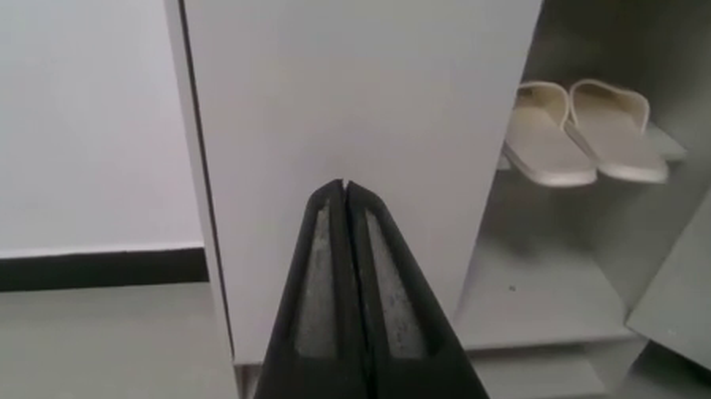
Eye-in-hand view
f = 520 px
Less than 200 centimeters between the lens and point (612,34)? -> yep
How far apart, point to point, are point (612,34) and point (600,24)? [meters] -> Estimated: 0.018 meters.
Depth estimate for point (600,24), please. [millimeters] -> About 677 millimeters.
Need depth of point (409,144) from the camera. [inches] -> About 15.9 inches.
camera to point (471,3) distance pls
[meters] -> Around 0.348 meters.
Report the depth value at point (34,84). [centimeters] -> Somewhere near 58.9 centimeters.
